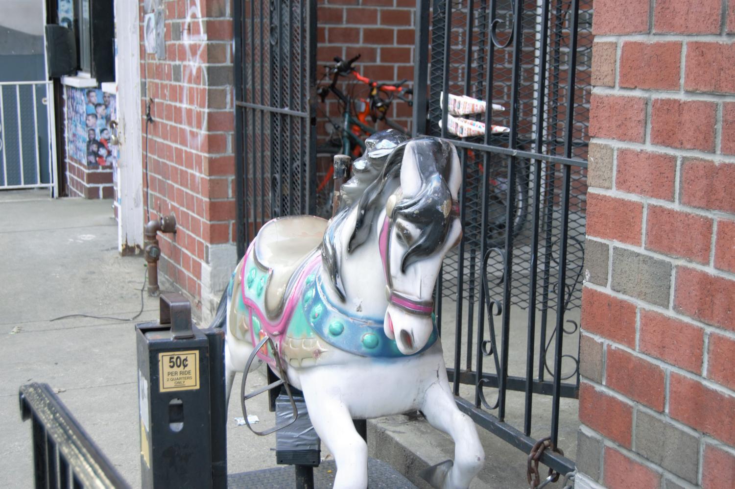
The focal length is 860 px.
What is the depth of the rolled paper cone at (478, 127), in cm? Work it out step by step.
Edge pixels: (447, 117), (509, 131)
Physical span ≈ 25.3 cm
Span in pixels = √((509 - 447)² + (131 - 117)²) = 64 px
Distance from the camera = focal length · physical span / span in pixels = 860 · 25.3 / 64 = 340.0 cm
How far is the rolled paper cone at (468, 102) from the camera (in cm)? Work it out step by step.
Edge pixels: (440, 102), (504, 110)
Physical span ≈ 26.1 cm
Span in pixels = √((504 - 440)² + (110 - 102)²) = 64 px
Distance from the camera = focal length · physical span / span in pixels = 860 · 26.1 / 64 = 350.7 cm
